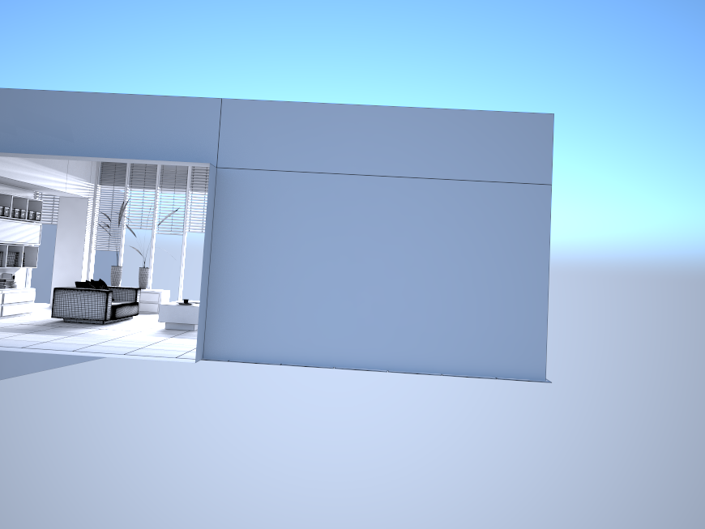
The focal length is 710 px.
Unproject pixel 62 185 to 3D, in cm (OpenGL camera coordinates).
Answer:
(-538, 145, -1307)

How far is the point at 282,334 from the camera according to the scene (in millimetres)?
8290

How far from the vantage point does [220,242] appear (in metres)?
8.31

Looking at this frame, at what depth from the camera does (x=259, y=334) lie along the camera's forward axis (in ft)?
27.2

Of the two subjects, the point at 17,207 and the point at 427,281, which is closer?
the point at 427,281

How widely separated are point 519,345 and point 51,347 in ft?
17.9

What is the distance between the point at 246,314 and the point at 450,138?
123 inches

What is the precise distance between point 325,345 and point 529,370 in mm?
2319

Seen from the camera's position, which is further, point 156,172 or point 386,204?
point 156,172

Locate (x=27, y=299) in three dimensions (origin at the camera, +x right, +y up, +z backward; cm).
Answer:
(-554, -60, -1215)

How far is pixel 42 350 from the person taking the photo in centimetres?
821

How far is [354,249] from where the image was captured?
828 cm

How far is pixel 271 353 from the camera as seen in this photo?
8293mm

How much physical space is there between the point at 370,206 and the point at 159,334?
416 cm

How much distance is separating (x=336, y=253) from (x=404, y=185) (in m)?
1.12

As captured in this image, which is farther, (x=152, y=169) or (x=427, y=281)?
(x=152, y=169)

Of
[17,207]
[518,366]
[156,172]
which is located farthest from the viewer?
[156,172]

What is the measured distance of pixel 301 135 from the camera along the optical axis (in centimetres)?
830

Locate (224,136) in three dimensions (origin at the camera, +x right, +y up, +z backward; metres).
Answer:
(-1.52, 1.51, -8.32)

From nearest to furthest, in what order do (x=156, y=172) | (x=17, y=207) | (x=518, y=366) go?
(x=518, y=366) → (x=17, y=207) → (x=156, y=172)

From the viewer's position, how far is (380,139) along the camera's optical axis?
8.27 meters

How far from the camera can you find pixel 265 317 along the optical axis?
27.2 ft

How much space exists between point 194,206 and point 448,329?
8.00 metres
